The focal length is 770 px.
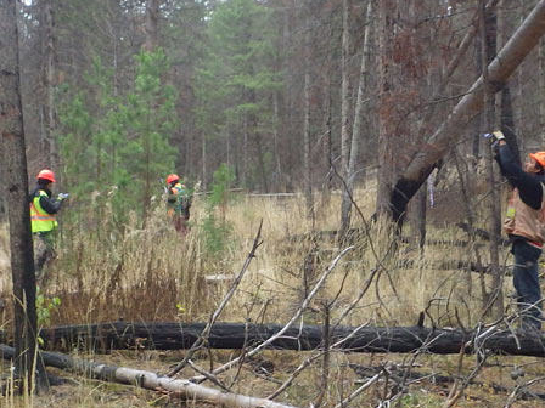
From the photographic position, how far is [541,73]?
15.5 metres

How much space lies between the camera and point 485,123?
430 inches

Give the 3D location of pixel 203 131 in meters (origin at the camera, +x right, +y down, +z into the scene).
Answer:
(-3.17, -3.30, 35.82)

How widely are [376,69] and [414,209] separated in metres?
2.93

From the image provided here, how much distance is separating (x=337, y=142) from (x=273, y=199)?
710 cm

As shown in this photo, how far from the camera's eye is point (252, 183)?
1417 inches

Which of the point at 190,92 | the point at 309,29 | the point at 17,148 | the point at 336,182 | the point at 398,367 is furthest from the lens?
the point at 190,92

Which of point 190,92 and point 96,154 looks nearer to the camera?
point 96,154

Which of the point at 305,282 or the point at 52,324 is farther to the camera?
the point at 52,324

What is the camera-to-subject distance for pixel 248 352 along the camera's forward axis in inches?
201

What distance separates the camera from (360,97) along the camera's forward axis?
11847 mm

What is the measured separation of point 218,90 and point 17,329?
30053 millimetres

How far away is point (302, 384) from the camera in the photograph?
227 inches

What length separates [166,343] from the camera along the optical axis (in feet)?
19.8

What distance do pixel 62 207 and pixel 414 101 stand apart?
17.1 feet

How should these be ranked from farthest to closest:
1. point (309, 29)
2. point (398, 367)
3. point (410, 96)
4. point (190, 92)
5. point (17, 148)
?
1. point (190, 92)
2. point (309, 29)
3. point (410, 96)
4. point (398, 367)
5. point (17, 148)

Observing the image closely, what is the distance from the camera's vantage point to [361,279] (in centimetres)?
879

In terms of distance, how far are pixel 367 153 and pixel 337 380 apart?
14147mm

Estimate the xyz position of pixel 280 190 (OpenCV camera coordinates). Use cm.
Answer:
(24, -42, 2394)

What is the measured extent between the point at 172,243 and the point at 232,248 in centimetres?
165

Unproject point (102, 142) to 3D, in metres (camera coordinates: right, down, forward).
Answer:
(-2.18, -0.78, 10.01)

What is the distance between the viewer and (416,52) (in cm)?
945

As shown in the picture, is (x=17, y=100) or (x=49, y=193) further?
(x=49, y=193)
